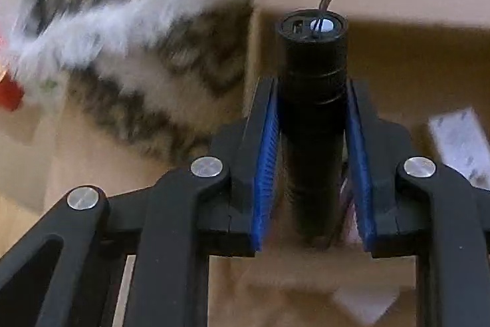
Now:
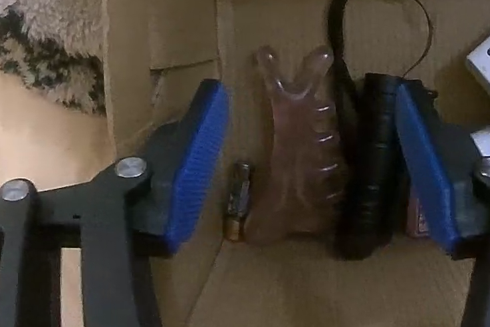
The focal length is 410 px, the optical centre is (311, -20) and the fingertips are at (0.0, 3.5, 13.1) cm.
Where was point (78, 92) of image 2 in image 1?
[160, 146]
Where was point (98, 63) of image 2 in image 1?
[178, 131]
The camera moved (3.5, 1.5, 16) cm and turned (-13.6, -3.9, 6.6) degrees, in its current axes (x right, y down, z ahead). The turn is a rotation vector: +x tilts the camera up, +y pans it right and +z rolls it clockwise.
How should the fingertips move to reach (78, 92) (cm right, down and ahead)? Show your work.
Same point in image 1: (160, 146)
Lens distortion: too large to triangulate
Depth ≈ 19.9 cm
Right of the camera ≈ -13.2 cm
Down from the camera ≈ 6.4 cm
Offset = (right, down, depth) - fingertips = (-13.2, 6.4, 19.9) - (0.0, 3.5, 13.1) = (-13.2, 2.9, 6.8) cm
If I closed now, would that point be between the fingertips? no
